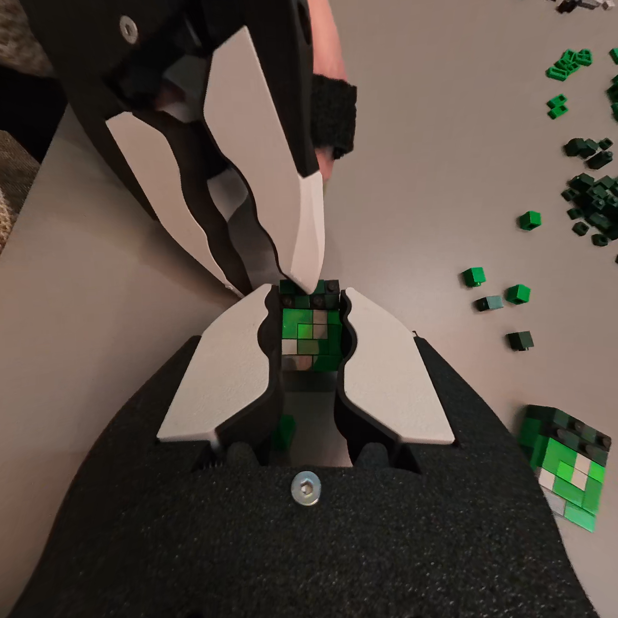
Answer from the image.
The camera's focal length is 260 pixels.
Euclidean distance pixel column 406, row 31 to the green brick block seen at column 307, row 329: 276 millimeters
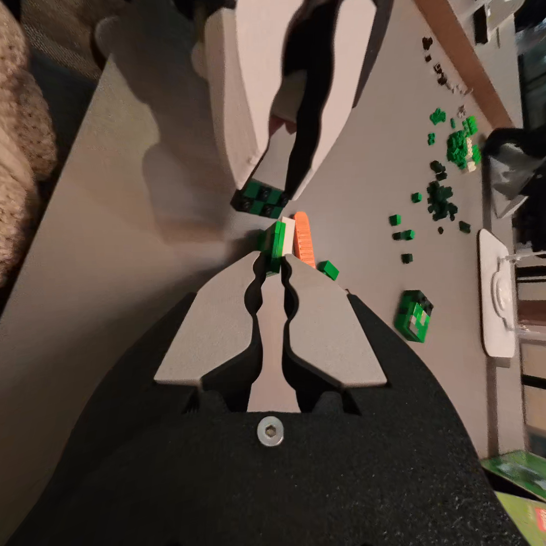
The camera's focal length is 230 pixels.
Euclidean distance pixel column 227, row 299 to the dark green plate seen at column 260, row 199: 55 millimeters
